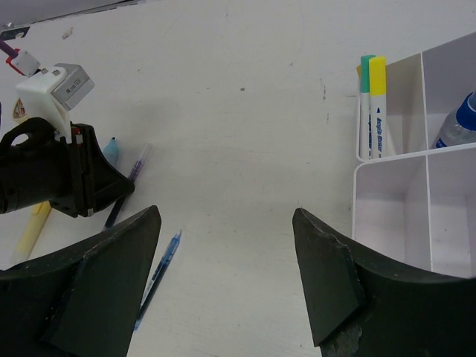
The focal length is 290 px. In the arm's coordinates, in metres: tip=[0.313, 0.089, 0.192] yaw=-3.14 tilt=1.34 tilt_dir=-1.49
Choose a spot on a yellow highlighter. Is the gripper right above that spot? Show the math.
Yellow highlighter: at (40, 211)
Going straight down, the gripper lands at: (288, 267)
Offset right in the picture ≈ -0.362 m
Offset up in the picture ≈ 0.094 m
Picture right, in the arm's axes = (cos(yaw), sin(yaw)) = (cos(-3.14), sin(-3.14)) = (-1.000, -0.002)
Picture up, in the arm's axes = (-sin(yaw), cos(yaw)) = (0.002, -1.000)
Move = offset right × picture right + offset up × picture up = -0.362 × (-1.000, -0.002) + 0.094 × (0.002, -1.000) = (0.362, -0.093) m
New position = tip + move = (0.313, 0.089) + (0.362, -0.093) = (0.675, -0.004) m
Distance to move = √(0.362² + (-0.093)²) = 0.374 m
Lined up (within 0.02 m)? 0.374 ≥ 0.02, so no
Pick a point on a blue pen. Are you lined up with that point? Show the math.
Blue pen: at (174, 243)
Going straight down, the gripper lands at: (288, 267)
Offset right in the picture ≈ -0.135 m
Offset up in the picture ≈ 0.033 m
Picture right, in the arm's axes = (cos(yaw), sin(yaw)) = (cos(-3.14), sin(-3.14)) = (-1.000, -0.002)
Picture up, in the arm's axes = (-sin(yaw), cos(yaw)) = (0.002, -1.000)
Move = offset right × picture right + offset up × picture up = -0.135 × (-1.000, -0.002) + 0.033 × (0.002, -1.000) = (0.135, -0.033) m
New position = tip + move = (0.313, 0.089) + (0.135, -0.033) = (0.448, 0.056) m
Distance to move = √(0.135² + (-0.033)²) = 0.139 m
Lined up (within 0.02 m)? 0.139 ≥ 0.02, so no
